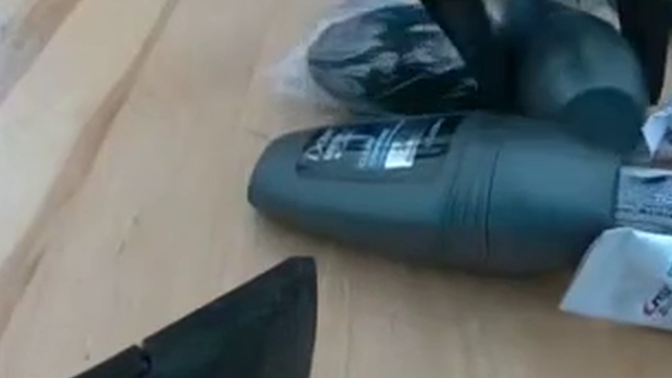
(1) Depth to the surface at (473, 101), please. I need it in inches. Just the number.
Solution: 9.5
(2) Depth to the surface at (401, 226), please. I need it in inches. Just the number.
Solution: 7.5
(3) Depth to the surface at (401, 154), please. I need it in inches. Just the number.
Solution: 7.7
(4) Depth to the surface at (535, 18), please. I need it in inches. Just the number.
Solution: 8.9
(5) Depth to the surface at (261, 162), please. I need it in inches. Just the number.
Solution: 8.7
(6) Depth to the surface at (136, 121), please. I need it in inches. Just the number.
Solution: 10.9
